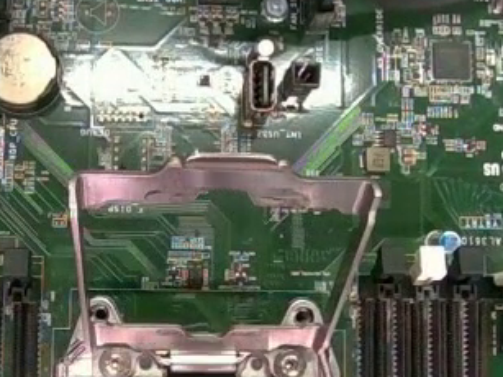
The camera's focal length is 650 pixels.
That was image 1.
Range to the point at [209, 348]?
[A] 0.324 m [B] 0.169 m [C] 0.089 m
B
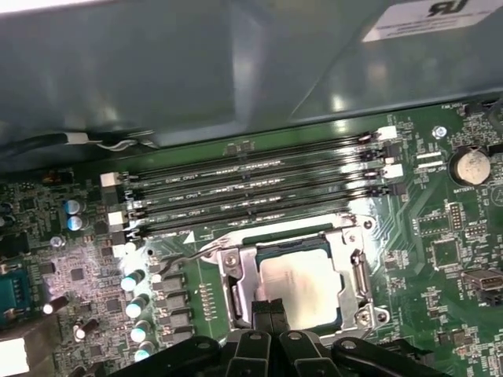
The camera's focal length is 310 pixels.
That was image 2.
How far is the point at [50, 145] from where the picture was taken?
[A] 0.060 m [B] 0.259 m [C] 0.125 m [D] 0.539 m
C
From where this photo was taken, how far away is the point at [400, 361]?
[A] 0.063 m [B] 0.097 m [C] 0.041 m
B
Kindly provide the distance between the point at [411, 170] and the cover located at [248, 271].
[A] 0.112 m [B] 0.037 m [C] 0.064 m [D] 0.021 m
A
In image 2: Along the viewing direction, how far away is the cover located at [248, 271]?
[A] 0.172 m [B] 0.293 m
A
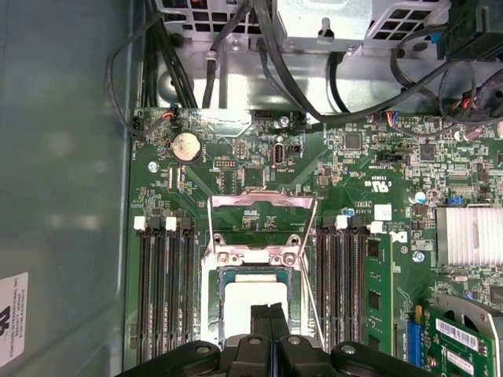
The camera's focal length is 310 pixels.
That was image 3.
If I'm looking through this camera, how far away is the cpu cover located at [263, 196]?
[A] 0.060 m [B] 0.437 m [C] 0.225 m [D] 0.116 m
C
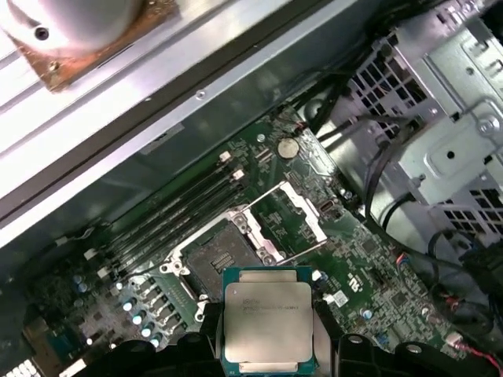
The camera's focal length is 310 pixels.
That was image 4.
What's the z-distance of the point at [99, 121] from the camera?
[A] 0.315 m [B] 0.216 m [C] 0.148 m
A
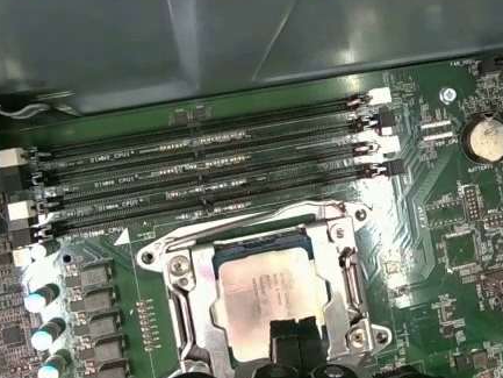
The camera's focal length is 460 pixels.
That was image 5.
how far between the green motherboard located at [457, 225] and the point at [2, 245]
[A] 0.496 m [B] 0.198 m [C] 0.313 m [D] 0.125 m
B
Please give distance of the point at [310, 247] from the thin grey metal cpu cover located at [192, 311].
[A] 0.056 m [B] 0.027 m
A
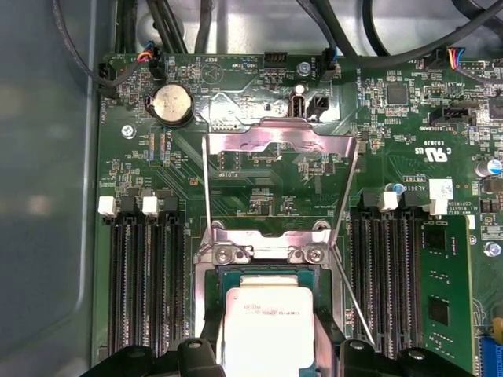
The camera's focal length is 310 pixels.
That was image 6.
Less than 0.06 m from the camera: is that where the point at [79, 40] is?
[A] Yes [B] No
B
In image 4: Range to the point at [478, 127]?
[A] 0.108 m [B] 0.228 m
B
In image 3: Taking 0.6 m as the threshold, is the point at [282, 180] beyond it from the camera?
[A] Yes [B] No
B
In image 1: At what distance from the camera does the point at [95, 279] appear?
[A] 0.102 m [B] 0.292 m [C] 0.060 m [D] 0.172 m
D
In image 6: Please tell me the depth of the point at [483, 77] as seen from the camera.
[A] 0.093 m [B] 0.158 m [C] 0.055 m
B
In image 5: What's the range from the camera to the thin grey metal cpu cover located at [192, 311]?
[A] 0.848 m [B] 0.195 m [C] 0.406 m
B
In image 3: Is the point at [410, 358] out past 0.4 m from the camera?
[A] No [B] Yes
A
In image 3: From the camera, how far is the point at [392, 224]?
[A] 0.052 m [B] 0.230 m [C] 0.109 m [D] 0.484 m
B
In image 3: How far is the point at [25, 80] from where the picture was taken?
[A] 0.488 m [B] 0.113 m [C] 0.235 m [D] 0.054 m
B
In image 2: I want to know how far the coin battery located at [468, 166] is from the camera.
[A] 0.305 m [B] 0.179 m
B
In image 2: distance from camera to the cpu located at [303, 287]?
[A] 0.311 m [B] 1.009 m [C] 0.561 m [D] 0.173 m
D
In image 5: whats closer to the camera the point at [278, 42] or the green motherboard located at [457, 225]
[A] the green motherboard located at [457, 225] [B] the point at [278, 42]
B
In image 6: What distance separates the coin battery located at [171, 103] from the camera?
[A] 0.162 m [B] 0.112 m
A
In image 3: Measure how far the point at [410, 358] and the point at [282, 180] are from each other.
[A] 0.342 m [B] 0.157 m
B
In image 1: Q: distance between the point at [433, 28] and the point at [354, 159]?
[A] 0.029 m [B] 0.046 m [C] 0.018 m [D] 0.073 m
B
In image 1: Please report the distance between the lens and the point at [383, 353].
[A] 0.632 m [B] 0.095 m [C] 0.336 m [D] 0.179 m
D
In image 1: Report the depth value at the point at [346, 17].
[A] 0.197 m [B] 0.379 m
A
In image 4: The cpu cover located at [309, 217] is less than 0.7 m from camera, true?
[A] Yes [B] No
A
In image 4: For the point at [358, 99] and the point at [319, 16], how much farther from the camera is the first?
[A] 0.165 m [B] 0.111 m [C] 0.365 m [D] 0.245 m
A
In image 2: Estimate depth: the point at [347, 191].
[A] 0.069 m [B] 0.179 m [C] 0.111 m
B
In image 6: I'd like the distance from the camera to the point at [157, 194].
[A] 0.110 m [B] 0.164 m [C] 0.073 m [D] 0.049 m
B
